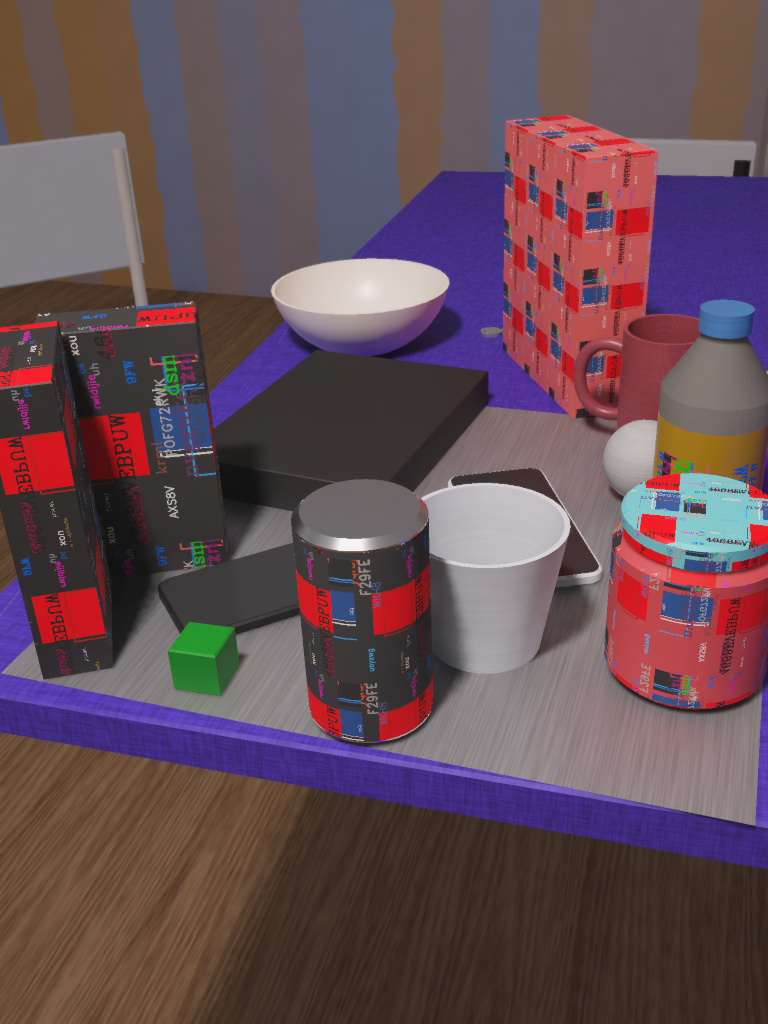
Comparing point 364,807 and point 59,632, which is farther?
point 364,807

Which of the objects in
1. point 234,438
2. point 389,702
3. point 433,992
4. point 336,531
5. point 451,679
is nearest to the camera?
point 336,531

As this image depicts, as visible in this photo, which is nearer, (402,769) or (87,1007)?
(402,769)

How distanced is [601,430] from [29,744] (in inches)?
53.54

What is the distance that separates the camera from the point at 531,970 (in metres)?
1.42

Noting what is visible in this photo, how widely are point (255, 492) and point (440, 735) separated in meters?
0.28

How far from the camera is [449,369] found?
0.90 metres

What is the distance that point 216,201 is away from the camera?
3.82 meters

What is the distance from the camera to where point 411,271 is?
107.3cm

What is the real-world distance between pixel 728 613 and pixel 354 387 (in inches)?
16.84

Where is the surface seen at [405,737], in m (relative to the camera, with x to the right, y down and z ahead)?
(0.011, 0.116, 0.548)

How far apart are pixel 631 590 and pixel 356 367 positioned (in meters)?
0.43

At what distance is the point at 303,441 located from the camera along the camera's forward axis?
78.8 centimetres

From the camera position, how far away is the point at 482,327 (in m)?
1.07

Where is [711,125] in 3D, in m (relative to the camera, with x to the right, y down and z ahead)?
(0.965, -1.139, 3.149)

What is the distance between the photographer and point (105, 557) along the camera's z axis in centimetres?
67.2

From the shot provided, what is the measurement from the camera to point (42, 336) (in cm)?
57.9
